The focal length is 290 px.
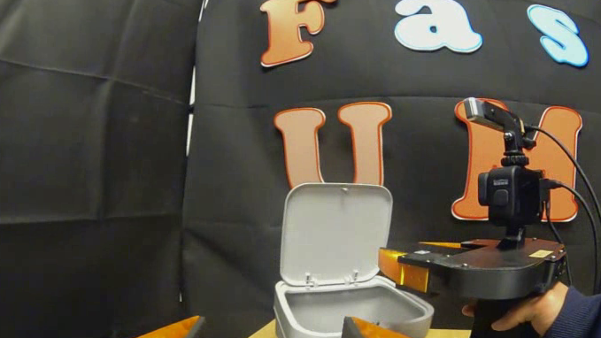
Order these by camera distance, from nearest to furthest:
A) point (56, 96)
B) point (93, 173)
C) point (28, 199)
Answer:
point (28, 199) → point (56, 96) → point (93, 173)

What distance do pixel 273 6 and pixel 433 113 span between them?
28.35 inches

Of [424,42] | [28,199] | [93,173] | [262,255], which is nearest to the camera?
[28,199]

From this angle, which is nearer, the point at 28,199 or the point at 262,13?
the point at 28,199

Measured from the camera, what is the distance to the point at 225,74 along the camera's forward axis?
925 millimetres

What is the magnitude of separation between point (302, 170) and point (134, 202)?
1.651 ft

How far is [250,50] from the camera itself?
92.7 cm

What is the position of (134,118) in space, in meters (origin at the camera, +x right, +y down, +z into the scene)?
(-0.473, -0.176, 0.704)

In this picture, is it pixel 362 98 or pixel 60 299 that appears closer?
pixel 60 299

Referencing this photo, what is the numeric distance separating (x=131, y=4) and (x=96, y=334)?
114.3cm

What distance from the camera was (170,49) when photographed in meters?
0.83

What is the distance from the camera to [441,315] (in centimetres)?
67.0

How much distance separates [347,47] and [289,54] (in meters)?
0.19

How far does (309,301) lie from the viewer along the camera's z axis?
50.6 centimetres

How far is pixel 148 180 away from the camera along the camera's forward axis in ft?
2.46

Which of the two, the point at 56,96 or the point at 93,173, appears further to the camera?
the point at 93,173

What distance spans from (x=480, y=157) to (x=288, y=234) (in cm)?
51.6

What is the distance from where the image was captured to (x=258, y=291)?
86.4cm

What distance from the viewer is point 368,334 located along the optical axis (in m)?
0.12

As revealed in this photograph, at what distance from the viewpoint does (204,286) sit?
85.5 centimetres

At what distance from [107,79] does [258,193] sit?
1.982 ft

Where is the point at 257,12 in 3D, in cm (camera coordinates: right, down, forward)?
(-14.6, -68.8, 93.0)

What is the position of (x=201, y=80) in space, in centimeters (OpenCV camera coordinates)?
(-34.6, -36.6, 92.9)
